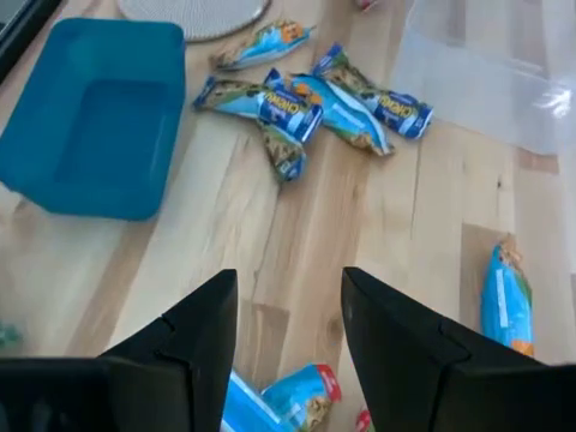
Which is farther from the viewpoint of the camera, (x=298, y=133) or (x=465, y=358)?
(x=298, y=133)

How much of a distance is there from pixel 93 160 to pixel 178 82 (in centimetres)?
11.1

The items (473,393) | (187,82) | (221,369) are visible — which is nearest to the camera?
(473,393)

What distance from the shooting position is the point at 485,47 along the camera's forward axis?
0.47 metres

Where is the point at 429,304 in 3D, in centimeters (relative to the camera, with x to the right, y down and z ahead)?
(11.3, 7.1, 32.3)

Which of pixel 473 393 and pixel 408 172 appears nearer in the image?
pixel 473 393

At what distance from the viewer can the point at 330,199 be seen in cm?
36.0

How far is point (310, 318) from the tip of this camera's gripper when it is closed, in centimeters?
21.0

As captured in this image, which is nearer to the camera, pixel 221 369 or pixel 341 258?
pixel 221 369

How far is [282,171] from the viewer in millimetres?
349

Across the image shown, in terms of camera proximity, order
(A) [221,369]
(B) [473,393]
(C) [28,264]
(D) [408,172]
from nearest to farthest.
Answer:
1. (B) [473,393]
2. (A) [221,369]
3. (C) [28,264]
4. (D) [408,172]

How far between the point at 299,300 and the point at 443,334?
0.25 m

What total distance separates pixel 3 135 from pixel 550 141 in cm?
50.2

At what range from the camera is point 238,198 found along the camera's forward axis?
1.163 feet

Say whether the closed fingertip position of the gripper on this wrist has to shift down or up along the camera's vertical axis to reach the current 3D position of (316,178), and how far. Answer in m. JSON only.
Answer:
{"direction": "up", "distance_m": 0.056}

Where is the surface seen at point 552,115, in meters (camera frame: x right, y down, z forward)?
(0.273, -0.104, 0.422)

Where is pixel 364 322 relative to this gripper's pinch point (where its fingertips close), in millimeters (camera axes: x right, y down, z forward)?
(16, 4, -20)

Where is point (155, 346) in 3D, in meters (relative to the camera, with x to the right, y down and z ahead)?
(-0.022, 0.021, 0.062)

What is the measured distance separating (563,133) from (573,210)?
0.297ft

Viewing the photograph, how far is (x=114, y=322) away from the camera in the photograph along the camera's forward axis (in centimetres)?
29.6

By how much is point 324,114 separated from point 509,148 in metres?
0.19

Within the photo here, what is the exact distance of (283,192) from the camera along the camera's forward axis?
1.182 feet

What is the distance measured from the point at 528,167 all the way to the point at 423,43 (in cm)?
17.0

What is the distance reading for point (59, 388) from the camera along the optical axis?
0.03 m

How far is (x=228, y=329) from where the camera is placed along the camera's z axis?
87 mm

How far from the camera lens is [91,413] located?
0.112 feet

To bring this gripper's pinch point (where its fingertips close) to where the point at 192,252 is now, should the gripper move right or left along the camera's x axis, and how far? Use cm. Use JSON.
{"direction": "left", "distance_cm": 8.3}
